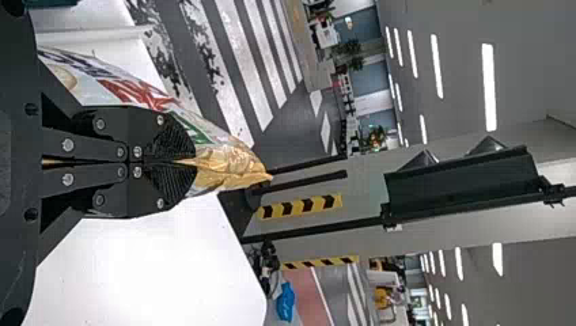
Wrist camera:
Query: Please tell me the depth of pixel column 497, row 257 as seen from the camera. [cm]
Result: 500.8 cm, roughly.
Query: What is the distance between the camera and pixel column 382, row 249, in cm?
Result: 262.8 cm, roughly.
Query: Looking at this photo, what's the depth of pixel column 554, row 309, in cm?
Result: I'd say 371.0 cm.
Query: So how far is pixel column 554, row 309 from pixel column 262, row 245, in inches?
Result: Close to 153.8 in.
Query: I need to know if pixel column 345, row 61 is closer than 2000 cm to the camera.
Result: Yep
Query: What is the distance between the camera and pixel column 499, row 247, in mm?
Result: About 4919 mm.
